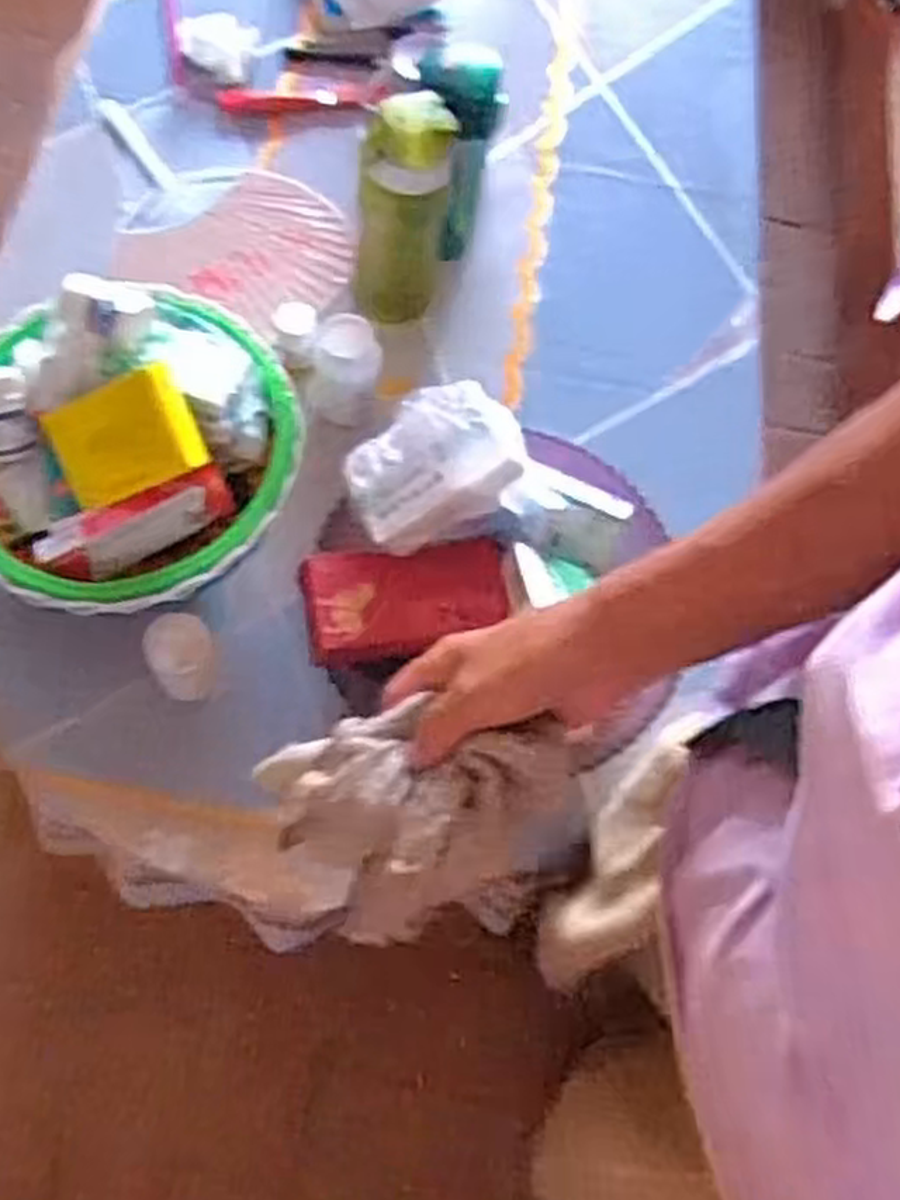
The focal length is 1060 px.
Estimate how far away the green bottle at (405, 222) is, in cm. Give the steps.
Endpoints: (415, 90), (386, 327)
Physical span ~ 19.0 cm
Span in the image = sqrt((415 - 386)**2 + (327 - 90)**2) = 239 px
Distance from the camera = focal length * physical span / span in the image = 1060 * 19.0 / 239 = 84.3 cm
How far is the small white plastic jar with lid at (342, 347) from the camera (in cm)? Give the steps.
Endpoints: (351, 312), (351, 388)
Physical span ~ 6.1 cm
Span in the image = 388 - 312 = 76 px
Distance from the camera = focal length * physical span / span in the image = 1060 * 6.1 / 76 = 85.1 cm
